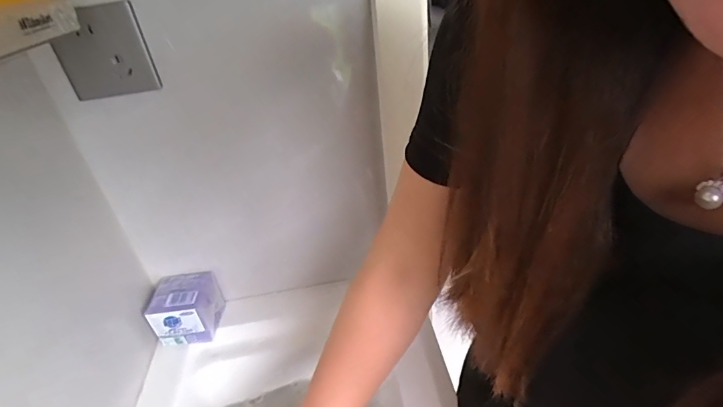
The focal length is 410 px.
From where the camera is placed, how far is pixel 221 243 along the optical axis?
563 mm

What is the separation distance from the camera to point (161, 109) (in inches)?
18.30

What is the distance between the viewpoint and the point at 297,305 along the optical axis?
595 mm

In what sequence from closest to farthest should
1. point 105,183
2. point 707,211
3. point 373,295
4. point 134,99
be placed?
point 707,211
point 373,295
point 134,99
point 105,183

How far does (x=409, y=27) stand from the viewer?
44.0 cm

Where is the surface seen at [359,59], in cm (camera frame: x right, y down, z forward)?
(-0.3, -16.3, 47.1)

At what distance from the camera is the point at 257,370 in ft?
1.880

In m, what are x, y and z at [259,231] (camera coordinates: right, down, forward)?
(-0.138, 0.039, 0.564)

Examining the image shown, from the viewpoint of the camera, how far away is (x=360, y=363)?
1.324ft

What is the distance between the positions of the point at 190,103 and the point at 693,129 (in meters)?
0.462

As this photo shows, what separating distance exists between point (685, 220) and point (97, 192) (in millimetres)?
555

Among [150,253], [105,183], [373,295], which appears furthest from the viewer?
[150,253]

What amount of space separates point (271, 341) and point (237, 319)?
0.061 m

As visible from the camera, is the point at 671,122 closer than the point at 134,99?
Yes

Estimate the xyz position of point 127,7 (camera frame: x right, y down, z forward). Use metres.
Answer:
(-0.223, -0.187, 0.396)

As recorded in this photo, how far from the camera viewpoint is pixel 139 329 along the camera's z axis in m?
0.550

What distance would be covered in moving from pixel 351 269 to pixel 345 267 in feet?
0.033

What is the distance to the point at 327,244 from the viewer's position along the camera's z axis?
22.76 inches

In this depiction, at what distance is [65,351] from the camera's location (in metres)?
0.468

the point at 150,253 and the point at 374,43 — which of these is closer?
the point at 374,43

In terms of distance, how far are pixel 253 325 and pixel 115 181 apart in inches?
10.26

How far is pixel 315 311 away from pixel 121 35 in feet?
1.304

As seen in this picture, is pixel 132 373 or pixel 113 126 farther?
pixel 132 373
